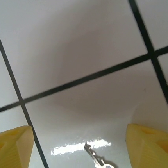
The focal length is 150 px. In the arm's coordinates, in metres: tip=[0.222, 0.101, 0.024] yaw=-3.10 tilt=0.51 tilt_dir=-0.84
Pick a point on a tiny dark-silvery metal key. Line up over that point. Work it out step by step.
Tiny dark-silvery metal key: pixel (96, 159)
Where the gripper would land: (86, 123)
Gap right in the image ≈ 0.006 m
Gap up in the image ≈ -0.025 m
Image right, in the arm's axes = (cos(yaw), sin(yaw)) = (cos(-3.10), sin(-3.10)) = (-0.999, -0.042)
Image up, in the arm's axes = (-sin(yaw), cos(yaw)) = (0.042, -0.999)
Move = gap right × image right + gap up × image up = 0.006 × (-0.999, -0.042) + (-0.025) × (0.042, -0.999) = (-0.007, 0.025) m
New position = tip + move = (0.222, 0.101) + (-0.007, 0.025) = (0.215, 0.126) m
Distance to move = √((-0.007)² + 0.025²) = 0.026 m
Lined up to begin with (within 0.02 m)? 0.026 ≥ 0.02, so no
